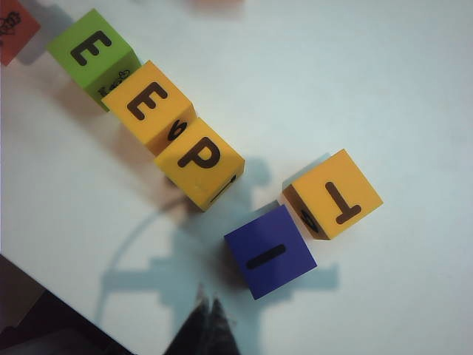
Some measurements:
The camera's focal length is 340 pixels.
finger alignment to the green block at pixel column 89, row 49:
left by 11 cm, up by 3 cm
finger alignment to the red-orange block at pixel column 18, row 26:
left by 19 cm, up by 4 cm
forward distance from the gripper tips along the approach axis to the red-orange block at pixel column 18, row 26:
26 cm
